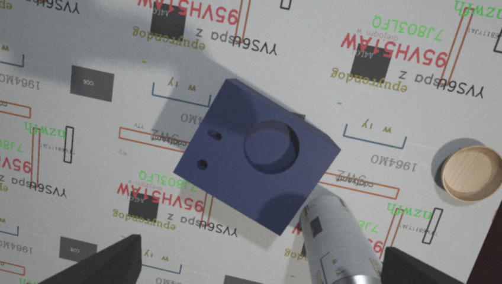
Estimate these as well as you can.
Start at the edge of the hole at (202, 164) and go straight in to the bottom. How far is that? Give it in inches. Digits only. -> 0.5
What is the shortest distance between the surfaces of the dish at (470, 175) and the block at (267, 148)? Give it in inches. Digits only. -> 4.3
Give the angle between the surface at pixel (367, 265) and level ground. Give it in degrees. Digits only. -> 90
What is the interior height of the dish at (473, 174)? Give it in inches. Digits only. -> 0.4
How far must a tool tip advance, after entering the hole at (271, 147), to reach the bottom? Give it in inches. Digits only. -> 0.5
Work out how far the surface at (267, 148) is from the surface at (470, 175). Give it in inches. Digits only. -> 8.0
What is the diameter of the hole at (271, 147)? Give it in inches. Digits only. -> 1.8
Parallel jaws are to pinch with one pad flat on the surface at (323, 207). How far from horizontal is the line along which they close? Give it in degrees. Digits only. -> 0
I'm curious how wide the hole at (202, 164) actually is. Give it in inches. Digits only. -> 0.4
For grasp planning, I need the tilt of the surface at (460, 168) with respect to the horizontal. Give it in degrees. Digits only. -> 0
